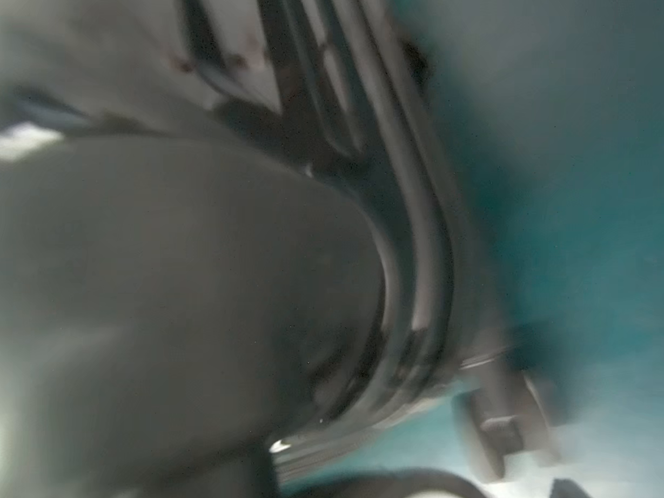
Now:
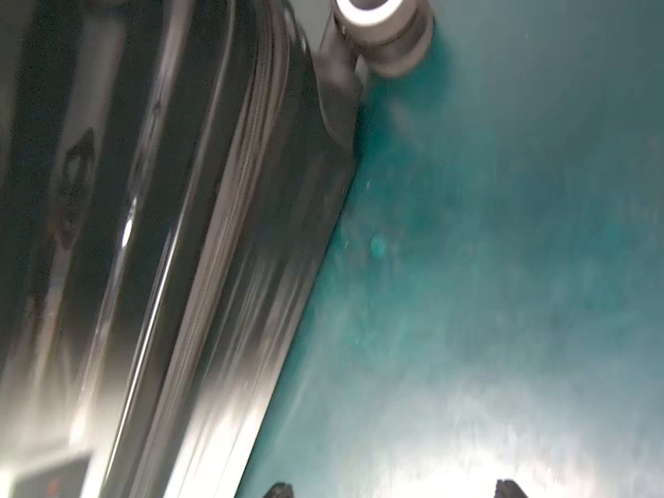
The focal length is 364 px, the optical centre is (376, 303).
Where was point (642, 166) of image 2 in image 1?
[644, 286]
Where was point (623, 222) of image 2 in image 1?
[629, 336]
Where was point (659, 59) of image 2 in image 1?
[655, 188]
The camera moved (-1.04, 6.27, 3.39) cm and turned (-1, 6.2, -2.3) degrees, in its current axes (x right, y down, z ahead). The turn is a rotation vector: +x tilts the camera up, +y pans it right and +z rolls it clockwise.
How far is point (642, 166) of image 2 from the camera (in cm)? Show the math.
In image 1: (644, 286)
Lens distortion: small, but non-square pixels can throw off triangulation
Depth ≈ 20.1 cm
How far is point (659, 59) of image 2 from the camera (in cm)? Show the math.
In image 1: (655, 188)
Lens distortion: small, but non-square pixels can throw off triangulation
Depth ≈ 19.7 cm
